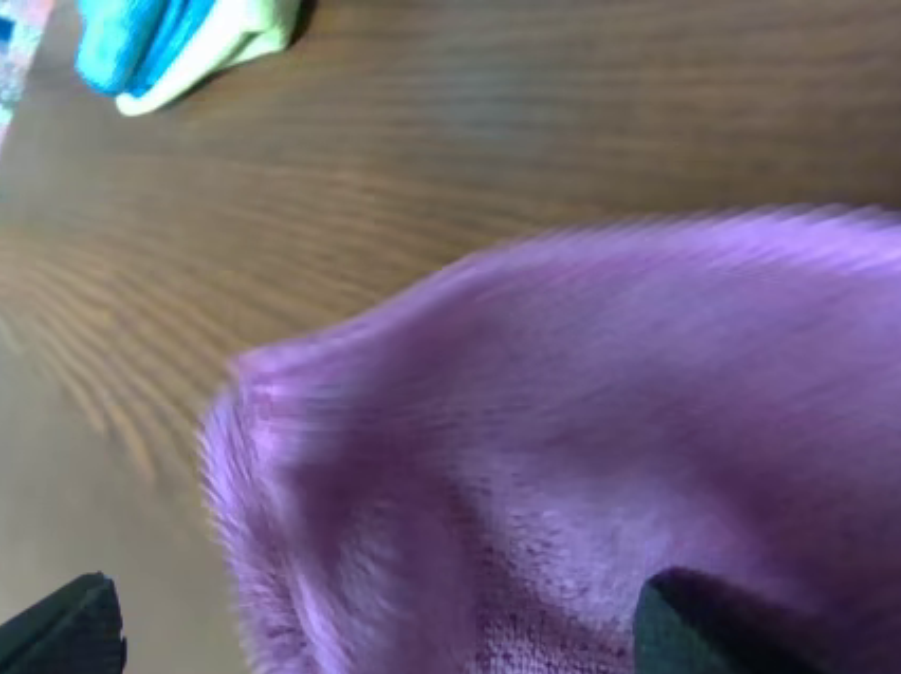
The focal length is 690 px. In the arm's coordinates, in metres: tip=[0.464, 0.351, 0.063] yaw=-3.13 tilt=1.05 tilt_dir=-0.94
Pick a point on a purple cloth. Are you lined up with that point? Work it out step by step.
Purple cloth: at (724, 398)
Where the gripper would land if it went straight down: (553, 632)
Error right in the picture ≈ 0.037 m
Error up in the picture ≈ 0.037 m
Picture right, in the arm's axes = (cos(yaw), sin(yaw)) = (cos(-3.13), sin(-3.13)) = (-1.000, -0.012)
Picture up, in the arm's axes = (-sin(yaw), cos(yaw)) = (0.012, -1.000)
Move = error right * picture right + error up * picture up = 0.037 * (-1.000, -0.012) + 0.037 * (0.012, -1.000) = (-0.037, -0.037) m
Target = tip + move = (0.464, 0.351) + (-0.037, -0.037) = (0.427, 0.314) m
Distance to move = sqrt((-0.037)^2 + (-0.037)^2) = 0.052 m
Lined up (within 0.02 m)? 0.052 >= 0.02, so no
